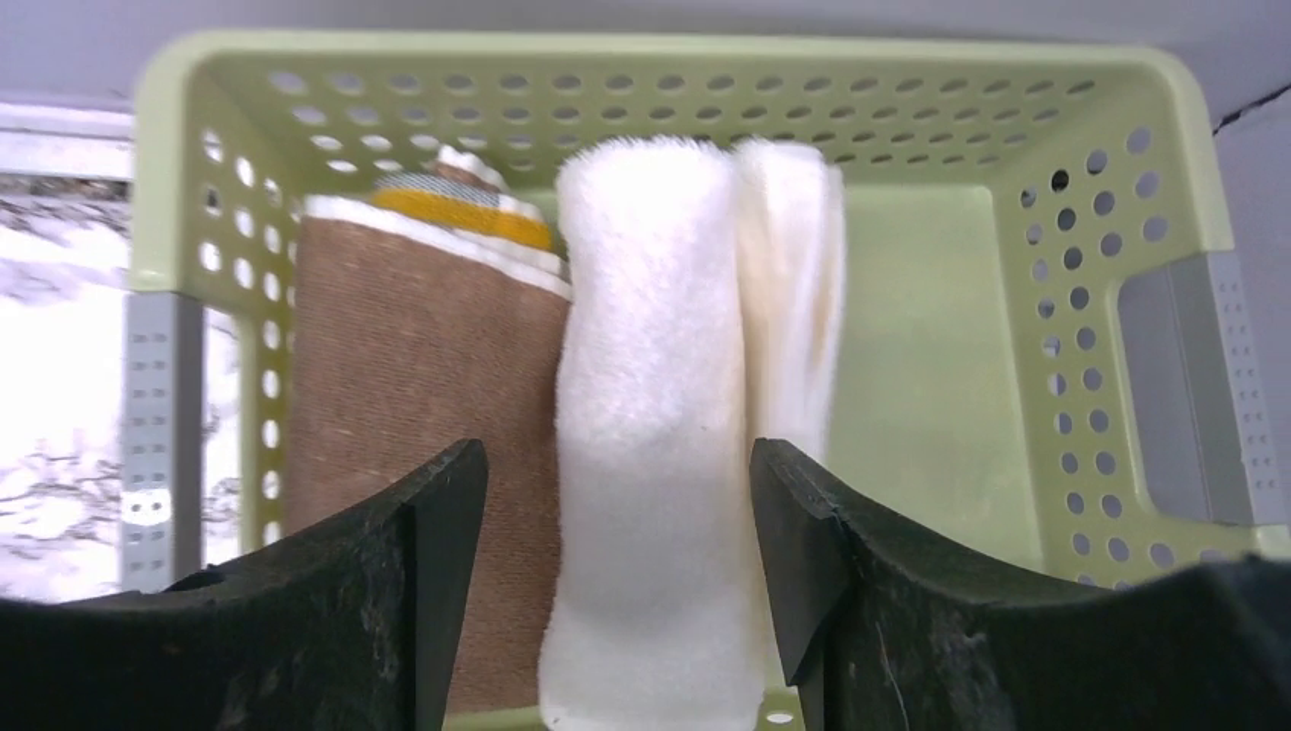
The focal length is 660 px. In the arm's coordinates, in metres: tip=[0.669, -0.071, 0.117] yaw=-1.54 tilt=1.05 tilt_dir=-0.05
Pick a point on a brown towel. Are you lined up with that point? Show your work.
Brown towel: at (428, 334)
Going straight down, the gripper lands at: (614, 454)
Gap right in the image: about -0.049 m
Gap up in the image: about 0.034 m
Image right, in the arm's axes = (cos(yaw), sin(yaw)) = (cos(-1.54), sin(-1.54)) = (0.031, -1.000)
Image up, in the arm's axes = (-sin(yaw), cos(yaw)) = (1.000, 0.031)
Move = gap right * image right + gap up * image up = -0.049 * (0.031, -1.000) + 0.034 * (1.000, 0.031) = (0.032, 0.050) m
New position = tip + move = (0.669, -0.071) + (0.032, 0.050) = (0.701, -0.021) m
Distance to move = sqrt(0.032^2 + 0.050^2) = 0.059 m
Lined up (within 0.02 m)? 0.059 >= 0.02, so no
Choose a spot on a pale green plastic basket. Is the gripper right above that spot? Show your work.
Pale green plastic basket: at (280, 113)
Going straight down, the gripper lands at: (614, 454)
Gap right in the image: about -0.091 m
Gap up in the image: about 0.096 m
Image right, in the arm's axes = (cos(yaw), sin(yaw)) = (cos(-1.54), sin(-1.54)) = (0.031, -1.000)
Image up, in the arm's axes = (-sin(yaw), cos(yaw)) = (1.000, 0.031)
Move = gap right * image right + gap up * image up = -0.091 * (0.031, -1.000) + 0.096 * (1.000, 0.031) = (0.093, 0.094) m
New position = tip + move = (0.669, -0.071) + (0.093, 0.094) = (0.762, 0.023) m
Distance to move = sqrt(0.093^2 + 0.094^2) = 0.132 m
Lined up (within 0.02 m)? 0.132 >= 0.02, so no
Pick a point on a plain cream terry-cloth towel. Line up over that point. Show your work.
Plain cream terry-cloth towel: at (790, 236)
Going straight down, the gripper lands at: (614, 454)
Gap right in the image: about 0.047 m
Gap up in the image: about 0.058 m
Image right, in the arm's axes = (cos(yaw), sin(yaw)) = (cos(-1.54), sin(-1.54)) = (0.031, -1.000)
Image up, in the arm's axes = (-sin(yaw), cos(yaw)) = (1.000, 0.031)
Move = gap right * image right + gap up * image up = 0.047 * (0.031, -1.000) + 0.058 * (1.000, 0.031) = (0.059, -0.045) m
New position = tip + move = (0.669, -0.071) + (0.059, -0.045) = (0.728, -0.116) m
Distance to move = sqrt(0.059^2 + (-0.045)^2) = 0.074 m
Lined up before moving (within 0.02 m)? 0.074 >= 0.02, so no
